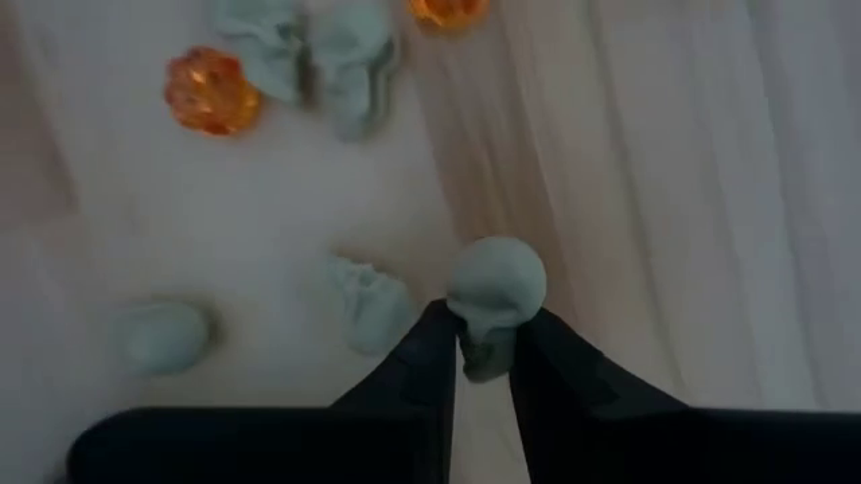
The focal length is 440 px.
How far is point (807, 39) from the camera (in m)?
0.114
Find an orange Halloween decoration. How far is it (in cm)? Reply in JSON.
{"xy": [210, 96], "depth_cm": 12.3}
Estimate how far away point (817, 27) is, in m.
0.114
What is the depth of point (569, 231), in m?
0.127
